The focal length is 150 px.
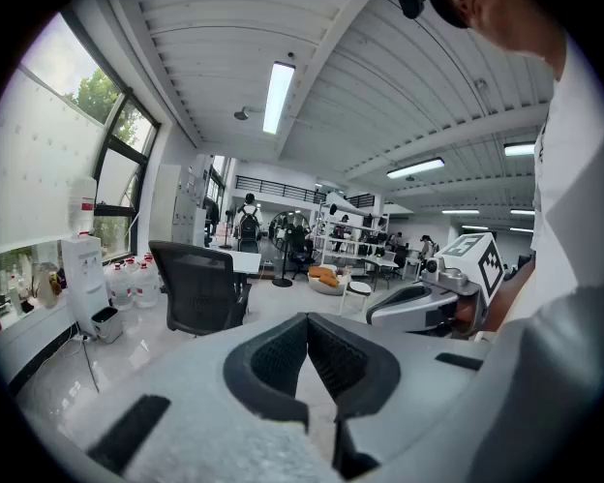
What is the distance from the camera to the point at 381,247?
3.83m

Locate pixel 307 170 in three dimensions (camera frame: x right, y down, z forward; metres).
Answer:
(0.134, -1.818, 3.544)

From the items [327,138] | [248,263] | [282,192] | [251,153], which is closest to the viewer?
[248,263]

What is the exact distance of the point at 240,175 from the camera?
15.050 ft

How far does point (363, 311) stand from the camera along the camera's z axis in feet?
6.80

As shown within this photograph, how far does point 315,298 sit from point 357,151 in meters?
2.99

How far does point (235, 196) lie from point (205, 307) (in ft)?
15.54

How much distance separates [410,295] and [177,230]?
9.223 ft

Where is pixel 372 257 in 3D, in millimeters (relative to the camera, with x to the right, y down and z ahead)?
(1915, 449, 3750)

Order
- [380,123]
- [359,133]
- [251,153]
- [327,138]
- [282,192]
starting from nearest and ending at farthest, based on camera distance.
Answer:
[380,123] → [359,133] → [327,138] → [251,153] → [282,192]

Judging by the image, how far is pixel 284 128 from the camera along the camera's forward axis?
202.4 cm

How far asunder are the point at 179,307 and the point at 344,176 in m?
4.22

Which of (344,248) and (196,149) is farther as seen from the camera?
(344,248)

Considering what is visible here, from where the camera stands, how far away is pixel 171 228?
178.3 centimetres

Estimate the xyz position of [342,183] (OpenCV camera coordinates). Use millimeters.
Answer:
(1097, -1597, 3780)

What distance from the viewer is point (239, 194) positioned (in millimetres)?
4715

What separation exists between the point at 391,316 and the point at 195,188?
126.75 inches

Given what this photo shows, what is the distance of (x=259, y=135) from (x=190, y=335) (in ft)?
11.12

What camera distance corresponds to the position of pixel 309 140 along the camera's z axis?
8.421 feet

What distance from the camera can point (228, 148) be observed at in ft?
9.44

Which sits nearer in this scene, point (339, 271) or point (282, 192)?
point (339, 271)

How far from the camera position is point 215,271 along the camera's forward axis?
2.157 feet

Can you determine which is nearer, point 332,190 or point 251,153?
point 251,153
